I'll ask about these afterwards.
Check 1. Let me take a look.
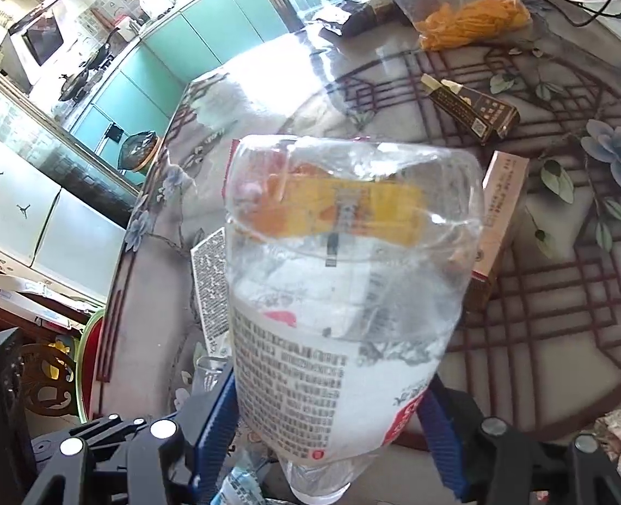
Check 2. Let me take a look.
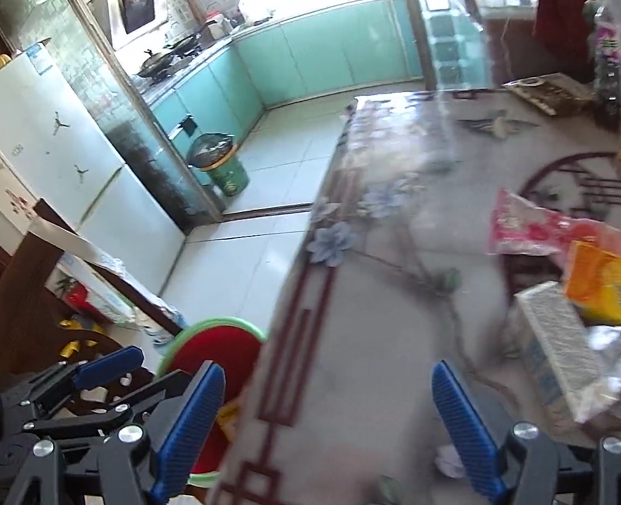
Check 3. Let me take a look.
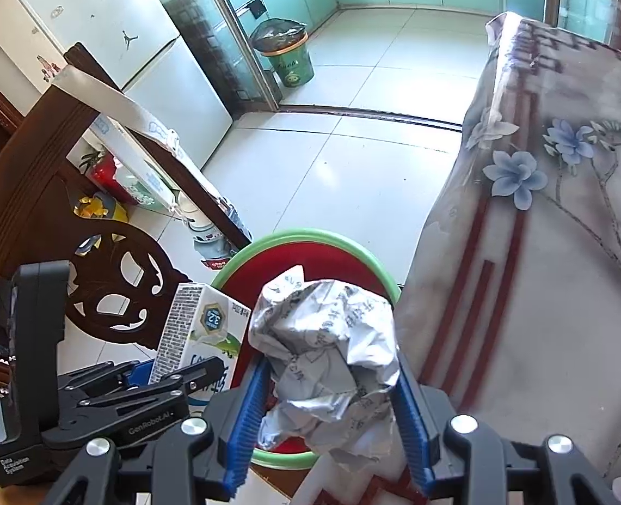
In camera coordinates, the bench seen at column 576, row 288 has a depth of 187 mm.
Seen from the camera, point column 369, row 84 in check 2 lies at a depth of 2388 mm.
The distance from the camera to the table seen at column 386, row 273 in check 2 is 345 mm.
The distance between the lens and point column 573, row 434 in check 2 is 174 mm.
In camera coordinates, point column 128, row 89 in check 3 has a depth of 1106 mm.
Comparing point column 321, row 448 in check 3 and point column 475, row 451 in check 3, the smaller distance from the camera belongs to point column 475, row 451 in check 3.
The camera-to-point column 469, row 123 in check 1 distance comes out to 244 mm.
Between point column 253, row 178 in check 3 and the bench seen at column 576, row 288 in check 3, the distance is 1379 mm.
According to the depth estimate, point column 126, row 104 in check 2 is 1373 mm from the camera.
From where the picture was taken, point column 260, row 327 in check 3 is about 114 mm away.
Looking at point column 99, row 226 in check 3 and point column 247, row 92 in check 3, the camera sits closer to point column 99, row 226 in check 3.
